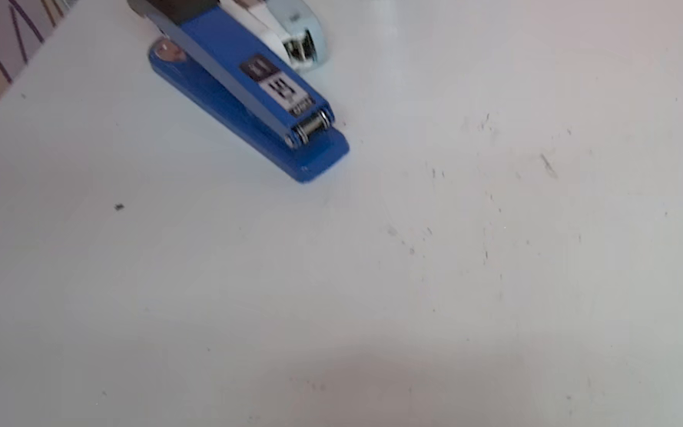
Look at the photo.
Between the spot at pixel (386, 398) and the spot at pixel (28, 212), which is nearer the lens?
spot at pixel (386, 398)
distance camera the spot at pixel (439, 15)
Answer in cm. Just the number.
34
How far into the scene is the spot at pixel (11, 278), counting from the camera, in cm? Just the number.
27
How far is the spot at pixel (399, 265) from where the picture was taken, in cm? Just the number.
23
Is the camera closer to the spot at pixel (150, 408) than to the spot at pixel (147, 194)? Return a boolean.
True
